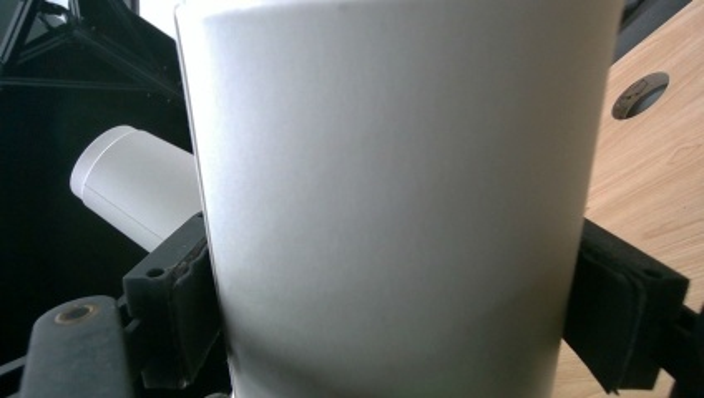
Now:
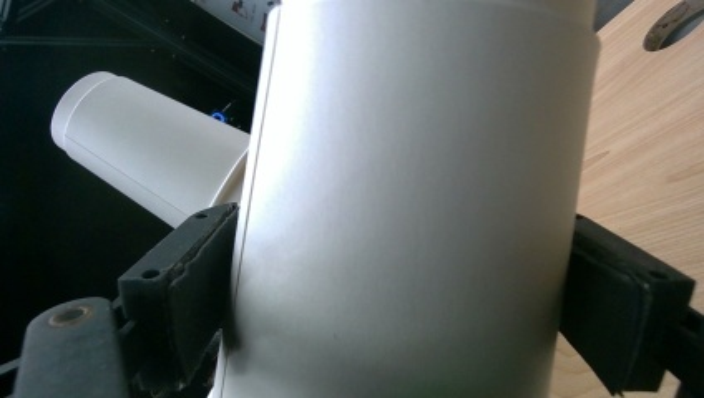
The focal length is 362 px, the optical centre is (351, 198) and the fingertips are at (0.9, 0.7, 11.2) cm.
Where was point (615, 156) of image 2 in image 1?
[594, 212]
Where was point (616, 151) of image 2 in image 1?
[595, 208]
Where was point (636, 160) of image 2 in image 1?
[614, 216]
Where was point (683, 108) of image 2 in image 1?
[652, 171]
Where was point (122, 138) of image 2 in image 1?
[139, 189]
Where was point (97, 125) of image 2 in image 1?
[115, 175]
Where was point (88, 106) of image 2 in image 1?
[109, 158]
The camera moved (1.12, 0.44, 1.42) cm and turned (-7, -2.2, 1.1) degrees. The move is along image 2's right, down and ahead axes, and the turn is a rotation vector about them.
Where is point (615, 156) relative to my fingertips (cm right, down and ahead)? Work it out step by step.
In image 1: (594, 212)
Lens distortion: small
Without the rotation = (594, 212) rotated by (7, 2.2, -1.1) degrees = (615, 163)
Shift in y = 163 - 156 = 7 px, too small to triangulate
Depth ≈ 27.6 cm
Right of the camera ≈ 20.3 cm
Down from the camera ≈ -3.2 cm
Offset = (right, down, depth) - fingertips = (20.3, -3.2, 27.6) - (0.9, 0.7, 11.2) = (19.4, -3.9, 16.4) cm
Would closing now pinch that exact spot? no
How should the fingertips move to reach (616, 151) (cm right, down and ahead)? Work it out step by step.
In image 1: (595, 208)
Lens distortion: small
Without the rotation = (595, 208) rotated by (7, 2.2, -1.1) degrees = (617, 158)
Shift in y = 158 - 151 = 7 px, too small to triangulate
Depth ≈ 27.8 cm
Right of the camera ≈ 20.6 cm
Down from the camera ≈ -3.6 cm
Offset = (right, down, depth) - fingertips = (20.6, -3.6, 27.8) - (0.9, 0.7, 11.2) = (19.7, -4.3, 16.6) cm
Would closing now pinch that exact spot? no
